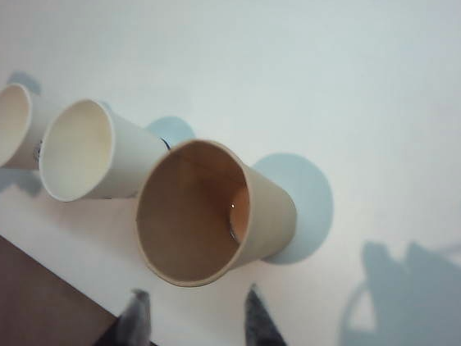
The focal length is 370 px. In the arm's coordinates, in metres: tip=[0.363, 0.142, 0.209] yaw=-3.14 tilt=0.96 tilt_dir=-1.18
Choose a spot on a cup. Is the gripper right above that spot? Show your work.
Cup: pixel (212, 216)
Spot straight below the gripper: (349, 280)
Offset right in the picture: about -0.086 m
Offset up in the picture: about 0.039 m
Picture right, in the arm's axes = (cos(yaw), sin(yaw)) = (cos(-3.14), sin(-3.14)) = (-1.000, -0.002)
Picture up, in the arm's axes = (-sin(yaw), cos(yaw)) = (0.002, -1.000)
Move = offset right * picture right + offset up * picture up = -0.086 * (-1.000, -0.002) + 0.039 * (0.002, -1.000) = (0.086, -0.039) m
Target = tip + move = (0.363, 0.142) + (0.086, -0.039) = (0.449, 0.103) m
Length of the move = sqrt(0.086^2 + (-0.039)^2) = 0.094 m
Lined up (within 0.02 m)? 0.094 >= 0.02, so no
